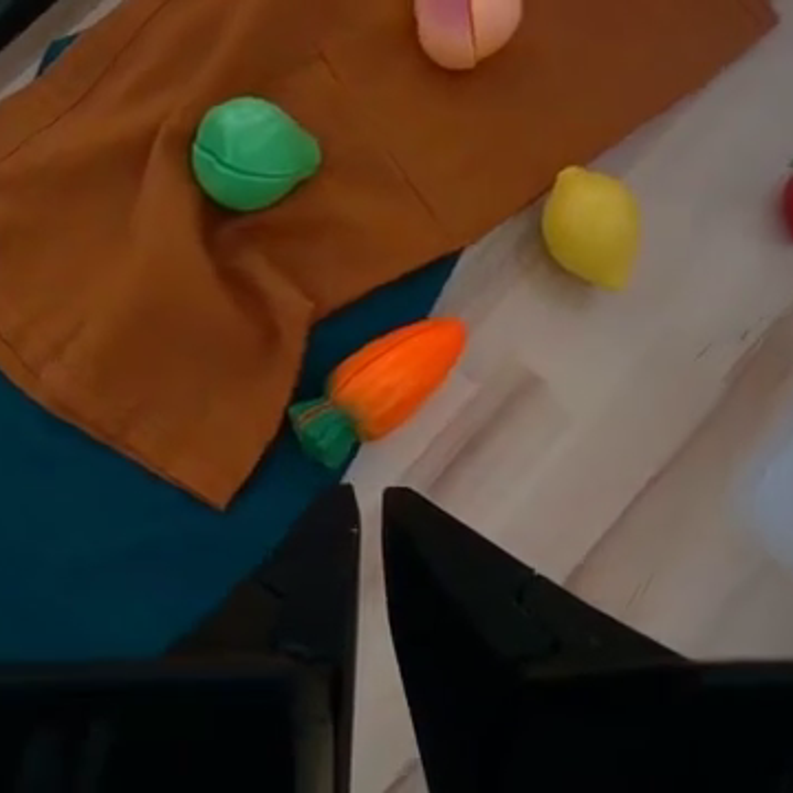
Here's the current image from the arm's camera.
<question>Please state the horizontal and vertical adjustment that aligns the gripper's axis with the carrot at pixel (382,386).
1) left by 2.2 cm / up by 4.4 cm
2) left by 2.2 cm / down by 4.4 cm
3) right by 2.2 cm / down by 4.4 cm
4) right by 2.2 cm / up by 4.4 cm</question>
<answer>3</answer>
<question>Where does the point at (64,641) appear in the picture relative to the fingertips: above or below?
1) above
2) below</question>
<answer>2</answer>
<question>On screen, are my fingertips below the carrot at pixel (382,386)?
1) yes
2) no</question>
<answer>1</answer>
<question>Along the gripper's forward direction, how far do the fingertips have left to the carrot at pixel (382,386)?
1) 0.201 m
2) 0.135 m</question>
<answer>1</answer>
